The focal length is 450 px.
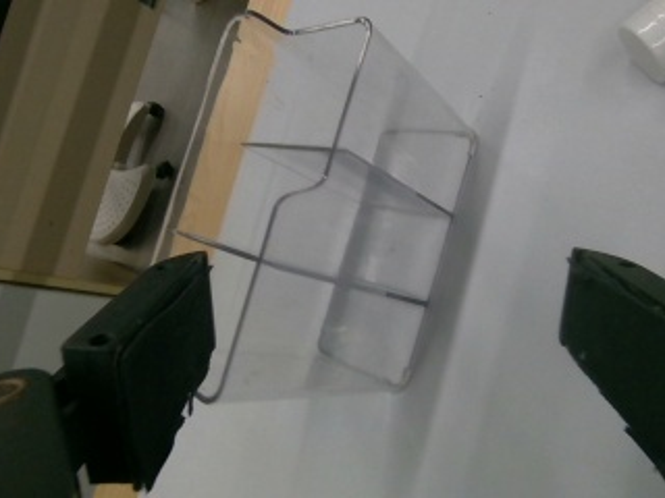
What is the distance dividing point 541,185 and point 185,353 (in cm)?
15.7

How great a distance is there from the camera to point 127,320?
71 millimetres

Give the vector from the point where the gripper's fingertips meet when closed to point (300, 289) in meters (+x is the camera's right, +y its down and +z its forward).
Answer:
(-0.022, 0.006, 0.034)

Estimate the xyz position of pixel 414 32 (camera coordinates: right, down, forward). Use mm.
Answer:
(45, -120, 247)

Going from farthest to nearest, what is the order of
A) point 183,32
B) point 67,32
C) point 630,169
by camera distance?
point 183,32, point 67,32, point 630,169

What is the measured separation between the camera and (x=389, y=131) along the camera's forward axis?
0.164 metres

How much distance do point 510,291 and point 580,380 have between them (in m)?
0.041

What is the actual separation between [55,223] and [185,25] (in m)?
1.161

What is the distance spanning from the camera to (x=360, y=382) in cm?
18.7

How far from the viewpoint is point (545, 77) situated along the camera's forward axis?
0.192m

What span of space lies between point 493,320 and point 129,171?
170.3 cm

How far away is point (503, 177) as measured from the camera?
0.639ft

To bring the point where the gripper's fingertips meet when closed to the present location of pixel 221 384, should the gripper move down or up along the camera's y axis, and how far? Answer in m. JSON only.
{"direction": "down", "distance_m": 0.033}

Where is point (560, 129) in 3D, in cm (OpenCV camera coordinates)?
(9.4, -4.9, 18.3)

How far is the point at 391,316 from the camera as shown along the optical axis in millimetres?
193

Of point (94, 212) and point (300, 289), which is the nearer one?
point (300, 289)

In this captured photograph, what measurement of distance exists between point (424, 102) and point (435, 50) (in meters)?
0.077

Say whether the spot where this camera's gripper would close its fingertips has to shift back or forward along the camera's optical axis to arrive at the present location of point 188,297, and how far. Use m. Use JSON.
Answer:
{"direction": "back", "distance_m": 0.027}

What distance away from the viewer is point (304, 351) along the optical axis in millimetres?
155

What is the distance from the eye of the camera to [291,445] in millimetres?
239

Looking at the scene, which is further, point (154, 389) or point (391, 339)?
point (391, 339)

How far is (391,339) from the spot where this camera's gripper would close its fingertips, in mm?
92

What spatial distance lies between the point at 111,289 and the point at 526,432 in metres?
1.334

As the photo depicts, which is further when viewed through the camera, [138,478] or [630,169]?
[630,169]

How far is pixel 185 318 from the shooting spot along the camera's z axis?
8.6 cm

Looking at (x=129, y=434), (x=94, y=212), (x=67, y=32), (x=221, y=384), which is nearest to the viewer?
(x=129, y=434)

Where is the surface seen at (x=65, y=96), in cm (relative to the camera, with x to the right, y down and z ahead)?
(-68.2, -39.0, 115.7)
